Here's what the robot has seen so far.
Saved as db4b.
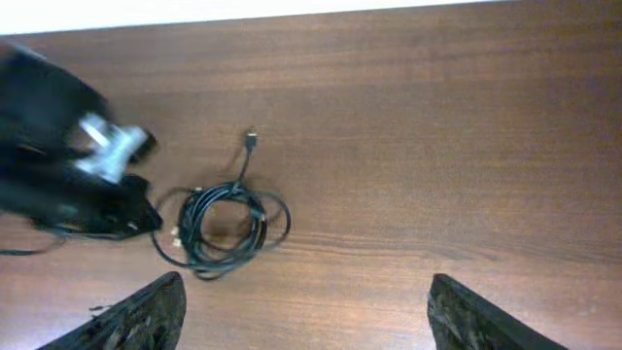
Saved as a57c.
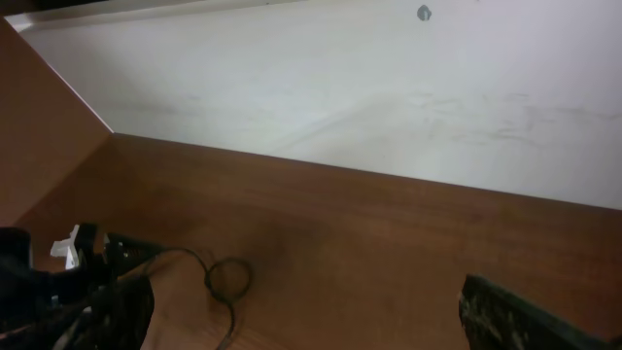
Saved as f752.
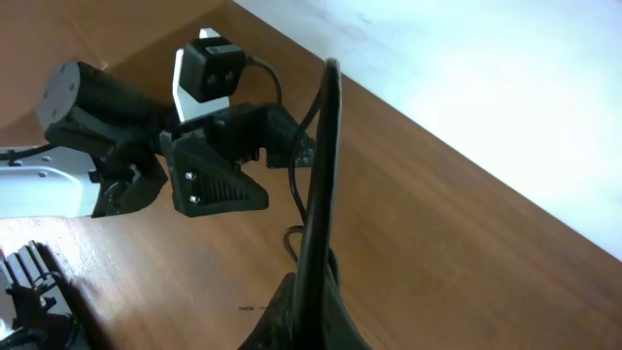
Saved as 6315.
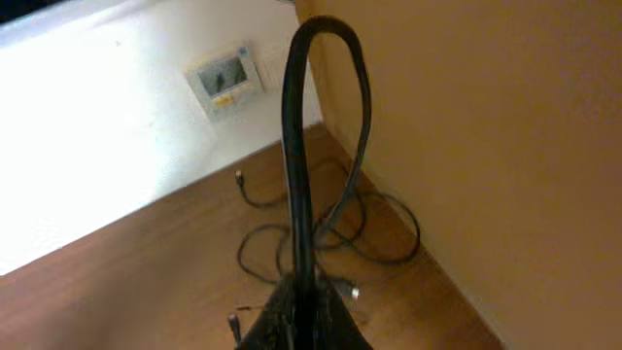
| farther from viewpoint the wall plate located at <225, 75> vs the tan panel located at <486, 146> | The wall plate. |
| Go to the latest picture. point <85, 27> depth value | 46.1 centimeters. |
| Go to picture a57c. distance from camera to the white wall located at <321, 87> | 57.9 centimeters. |
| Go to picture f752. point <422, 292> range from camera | 54.5 centimeters. |
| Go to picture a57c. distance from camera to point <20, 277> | 35.7 centimeters. |
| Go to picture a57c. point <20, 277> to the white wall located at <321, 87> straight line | 49.9 centimeters. |
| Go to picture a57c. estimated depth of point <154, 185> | 85.7 centimeters. |
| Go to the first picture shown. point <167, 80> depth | 57.8 centimeters. |
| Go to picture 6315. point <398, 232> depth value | 58.0 centimeters. |
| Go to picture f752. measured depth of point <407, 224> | 60.8 centimeters. |
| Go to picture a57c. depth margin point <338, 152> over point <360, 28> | 23.4 centimeters. |
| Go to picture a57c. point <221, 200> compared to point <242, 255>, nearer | Point <242, 255>. |
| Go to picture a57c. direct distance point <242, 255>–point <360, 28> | 46.3 centimeters. |
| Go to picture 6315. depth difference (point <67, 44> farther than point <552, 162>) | 21.9 centimeters. |
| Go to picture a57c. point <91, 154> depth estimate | 105.6 centimeters. |
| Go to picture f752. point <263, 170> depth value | 67.7 centimeters. |
